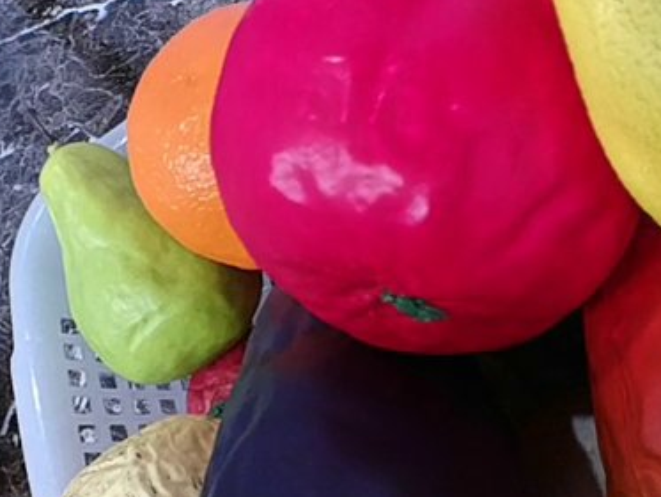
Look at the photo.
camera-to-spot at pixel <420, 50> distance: 7 cm.
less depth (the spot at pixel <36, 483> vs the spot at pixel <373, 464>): The spot at pixel <373, 464>.
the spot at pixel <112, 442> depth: 20 cm.
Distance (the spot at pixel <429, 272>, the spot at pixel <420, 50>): 3 cm.
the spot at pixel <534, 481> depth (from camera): 10 cm.
